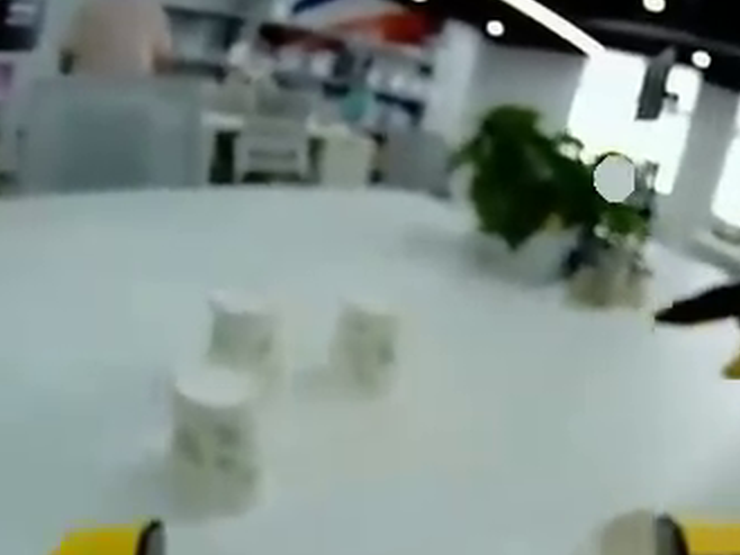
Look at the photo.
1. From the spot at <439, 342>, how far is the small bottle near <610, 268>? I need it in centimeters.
Looks like 42.0 cm.
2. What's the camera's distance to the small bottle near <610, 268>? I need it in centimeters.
Maybe 77.1 cm.
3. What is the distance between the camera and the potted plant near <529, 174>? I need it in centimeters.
I'd estimate 74.6 cm.
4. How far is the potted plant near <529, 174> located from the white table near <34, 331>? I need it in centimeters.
Estimated: 72.8 cm.
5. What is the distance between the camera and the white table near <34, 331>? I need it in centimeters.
It's roughly 40.0 cm from the lens.
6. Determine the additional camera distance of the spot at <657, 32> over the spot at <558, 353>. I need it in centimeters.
Estimated 323.1 cm.
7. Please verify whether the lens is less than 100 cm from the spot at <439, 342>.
Yes.
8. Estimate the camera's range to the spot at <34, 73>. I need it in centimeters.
Roughly 232.9 cm.
